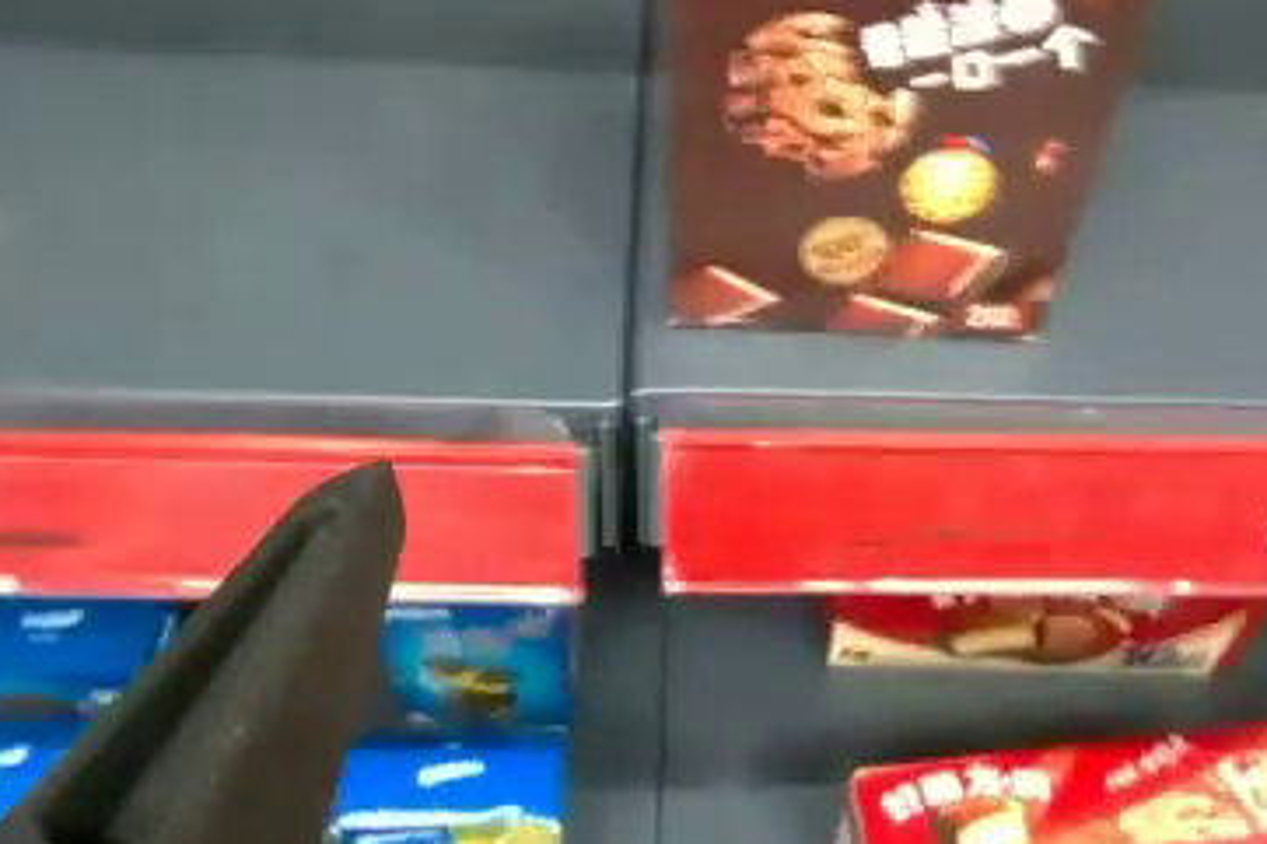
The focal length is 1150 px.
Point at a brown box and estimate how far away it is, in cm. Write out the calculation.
Pixel: (904, 36)
Edges: (673, 124), (1107, 124)
Apparent size = 1107 − 673 = 434 px
True size ≈ 8.8 cm
Depth = focal length × true size ÷ apparent size = 1150 × 8.8 ÷ 434 = 23.3 cm
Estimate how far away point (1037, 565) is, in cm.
28.8
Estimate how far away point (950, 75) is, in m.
0.223
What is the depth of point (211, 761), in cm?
8.3
